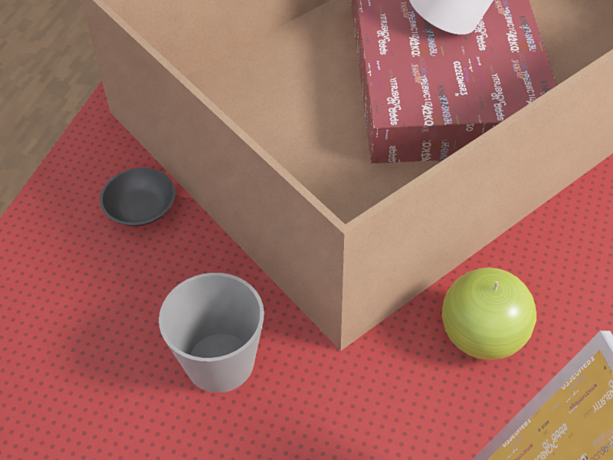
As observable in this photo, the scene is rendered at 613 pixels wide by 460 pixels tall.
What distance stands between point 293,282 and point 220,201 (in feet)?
0.370

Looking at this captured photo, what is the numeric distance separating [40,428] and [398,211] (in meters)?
0.355

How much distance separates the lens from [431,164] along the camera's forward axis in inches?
36.28

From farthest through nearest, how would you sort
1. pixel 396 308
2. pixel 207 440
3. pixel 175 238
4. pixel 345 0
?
pixel 345 0 → pixel 175 238 → pixel 396 308 → pixel 207 440

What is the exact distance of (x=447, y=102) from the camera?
2.959 feet

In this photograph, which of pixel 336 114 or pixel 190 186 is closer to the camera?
pixel 190 186

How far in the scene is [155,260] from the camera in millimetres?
852

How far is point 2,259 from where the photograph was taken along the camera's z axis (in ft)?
2.807

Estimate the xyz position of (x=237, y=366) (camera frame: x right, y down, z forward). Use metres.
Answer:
(-0.057, 0.112, 0.720)

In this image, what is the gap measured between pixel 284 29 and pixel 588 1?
38.3cm

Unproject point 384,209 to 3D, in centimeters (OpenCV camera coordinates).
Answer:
(6.0, -1.6, 67.0)

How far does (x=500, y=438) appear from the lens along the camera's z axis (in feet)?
2.088

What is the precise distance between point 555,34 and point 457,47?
0.549 ft

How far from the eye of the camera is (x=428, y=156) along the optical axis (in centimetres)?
91.8

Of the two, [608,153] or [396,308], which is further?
[608,153]

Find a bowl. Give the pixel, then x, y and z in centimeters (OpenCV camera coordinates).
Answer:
(137, 196), at (-17.4, -3.4, 89.8)

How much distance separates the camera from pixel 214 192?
839mm

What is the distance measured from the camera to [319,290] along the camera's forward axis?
750 mm
